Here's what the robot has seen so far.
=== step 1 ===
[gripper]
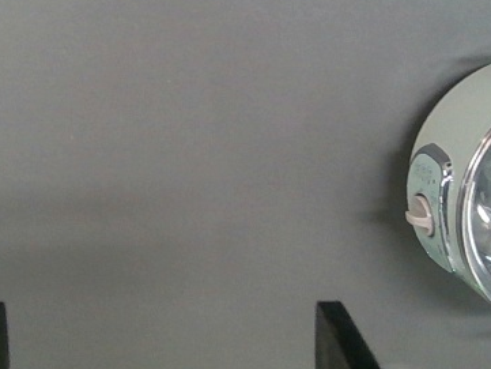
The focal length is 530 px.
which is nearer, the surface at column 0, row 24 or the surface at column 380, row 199 The surface at column 0, row 24
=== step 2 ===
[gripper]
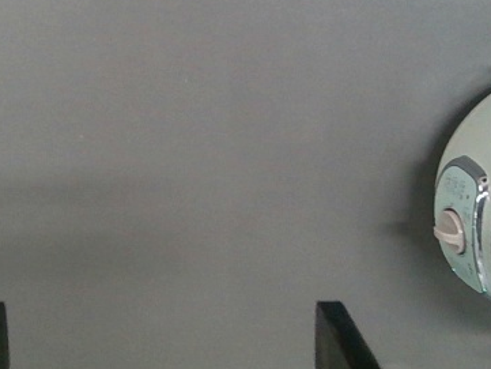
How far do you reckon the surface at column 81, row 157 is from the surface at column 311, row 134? 24 centimetres
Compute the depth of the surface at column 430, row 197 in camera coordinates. 58 centimetres
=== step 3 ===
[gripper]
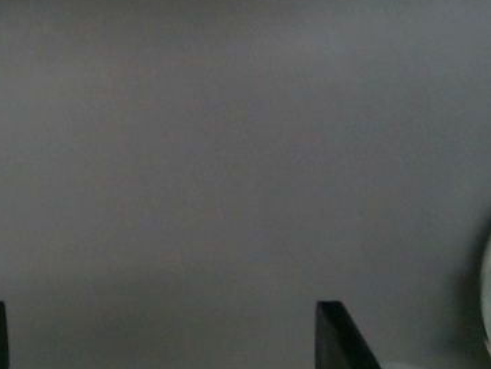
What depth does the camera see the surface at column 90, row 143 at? 57 centimetres
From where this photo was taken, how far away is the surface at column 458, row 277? 58 centimetres
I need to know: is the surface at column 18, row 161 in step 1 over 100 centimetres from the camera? Nope
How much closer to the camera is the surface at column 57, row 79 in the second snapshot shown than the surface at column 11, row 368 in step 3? 8 centimetres
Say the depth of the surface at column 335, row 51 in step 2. 53 centimetres
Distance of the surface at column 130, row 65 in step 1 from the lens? 55 centimetres
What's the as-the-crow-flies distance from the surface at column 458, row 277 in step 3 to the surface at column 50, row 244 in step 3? 44 centimetres
